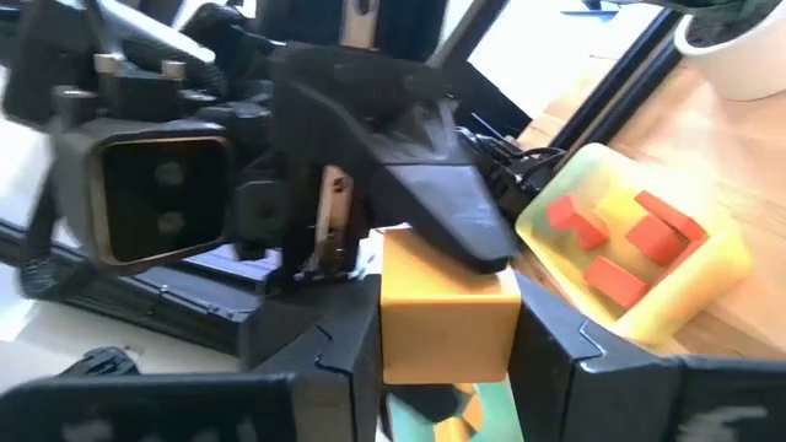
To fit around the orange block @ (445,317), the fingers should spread 0.03 metres.
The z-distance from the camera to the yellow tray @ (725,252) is 0.29 metres.
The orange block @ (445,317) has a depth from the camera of 0.09 metres.
